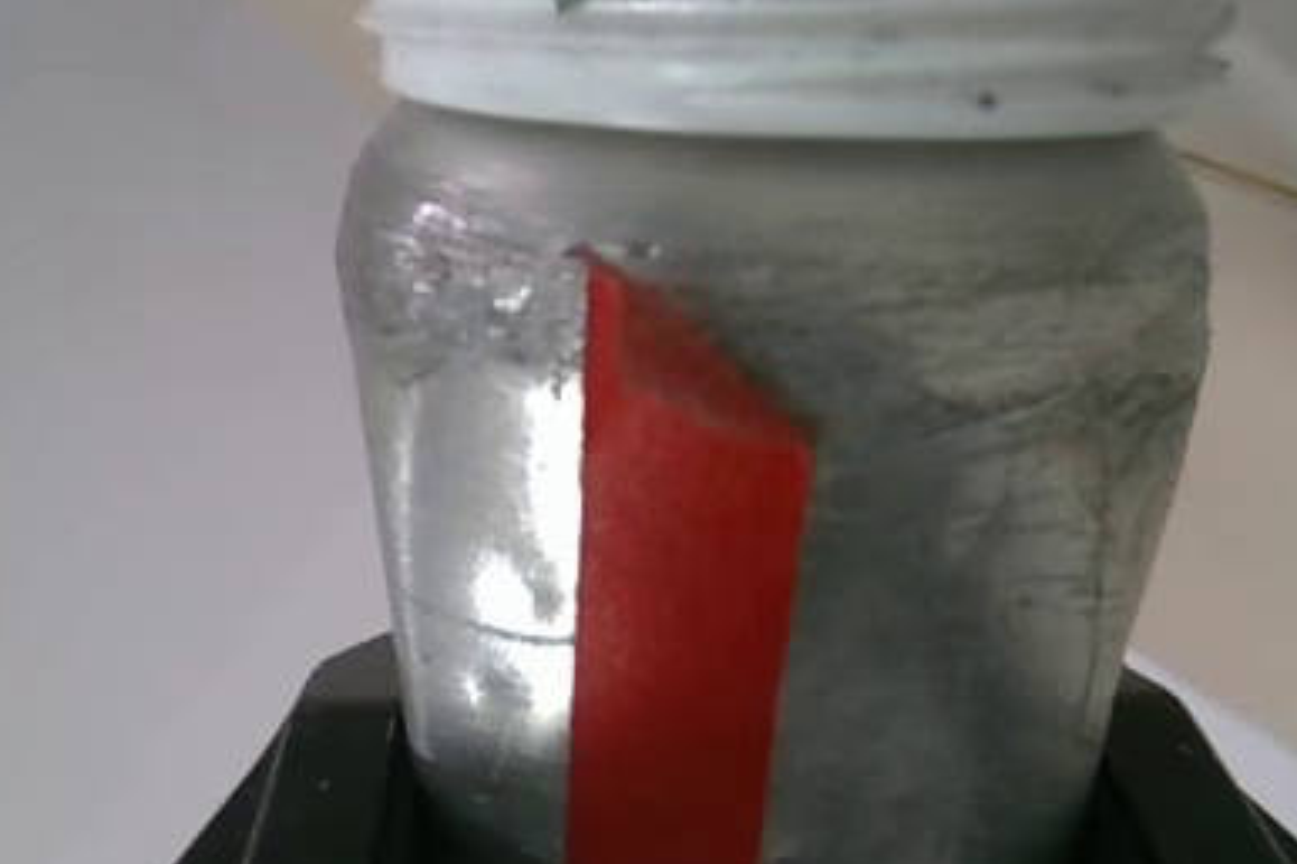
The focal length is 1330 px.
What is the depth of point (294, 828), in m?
0.070
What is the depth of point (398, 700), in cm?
8.0
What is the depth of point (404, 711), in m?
0.077
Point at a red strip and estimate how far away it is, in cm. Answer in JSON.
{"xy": [697, 479], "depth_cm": 5.8}
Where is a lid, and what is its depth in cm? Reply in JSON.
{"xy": [683, 25], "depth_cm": 5.4}
